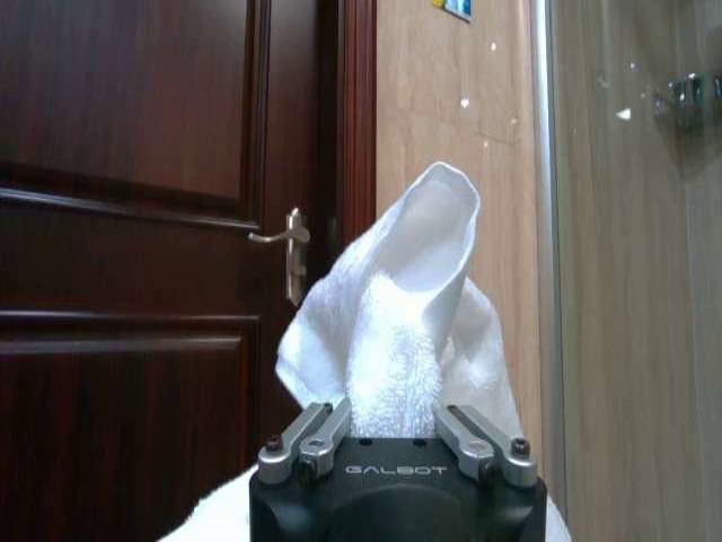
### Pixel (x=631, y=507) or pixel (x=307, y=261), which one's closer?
Pixel (x=307, y=261)

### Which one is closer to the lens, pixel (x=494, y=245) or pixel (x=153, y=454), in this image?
Pixel (x=153, y=454)

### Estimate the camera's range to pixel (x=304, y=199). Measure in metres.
0.757 m

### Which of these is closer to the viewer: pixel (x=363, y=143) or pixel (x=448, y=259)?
Pixel (x=448, y=259)

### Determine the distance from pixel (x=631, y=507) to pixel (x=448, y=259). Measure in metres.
1.221 m

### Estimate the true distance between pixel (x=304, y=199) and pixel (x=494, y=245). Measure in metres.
0.450 m

